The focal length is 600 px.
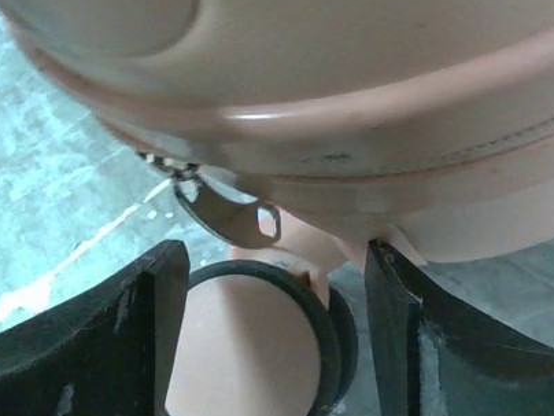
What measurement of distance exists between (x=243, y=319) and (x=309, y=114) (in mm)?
90

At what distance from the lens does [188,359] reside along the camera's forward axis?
0.522ft

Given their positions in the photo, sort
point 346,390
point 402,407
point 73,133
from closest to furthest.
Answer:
point 402,407, point 346,390, point 73,133

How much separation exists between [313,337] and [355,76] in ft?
0.30

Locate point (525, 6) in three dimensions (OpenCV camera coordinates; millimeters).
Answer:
(29, -24, 68)

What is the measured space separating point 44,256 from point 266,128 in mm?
222

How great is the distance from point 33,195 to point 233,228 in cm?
18.2

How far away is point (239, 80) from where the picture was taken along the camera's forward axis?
0.249 feet

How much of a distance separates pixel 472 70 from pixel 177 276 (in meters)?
0.09

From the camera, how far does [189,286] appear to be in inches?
6.41

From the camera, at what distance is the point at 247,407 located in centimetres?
15.4

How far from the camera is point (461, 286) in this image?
193 millimetres

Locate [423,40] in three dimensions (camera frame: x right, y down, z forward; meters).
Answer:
(0.017, -0.020, 0.070)

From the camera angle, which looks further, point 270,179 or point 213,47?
point 270,179

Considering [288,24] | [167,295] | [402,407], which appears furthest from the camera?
[167,295]

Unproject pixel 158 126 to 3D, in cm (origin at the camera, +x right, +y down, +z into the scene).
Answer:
(-1.7, -1.2, 8.5)

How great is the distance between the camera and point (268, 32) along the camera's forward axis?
0.07m

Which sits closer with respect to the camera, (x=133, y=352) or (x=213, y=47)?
(x=213, y=47)

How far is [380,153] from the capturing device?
85 mm

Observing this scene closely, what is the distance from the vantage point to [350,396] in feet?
0.64

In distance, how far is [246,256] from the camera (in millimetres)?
165

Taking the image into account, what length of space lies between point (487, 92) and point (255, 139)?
1.22 inches

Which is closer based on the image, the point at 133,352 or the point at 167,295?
the point at 133,352
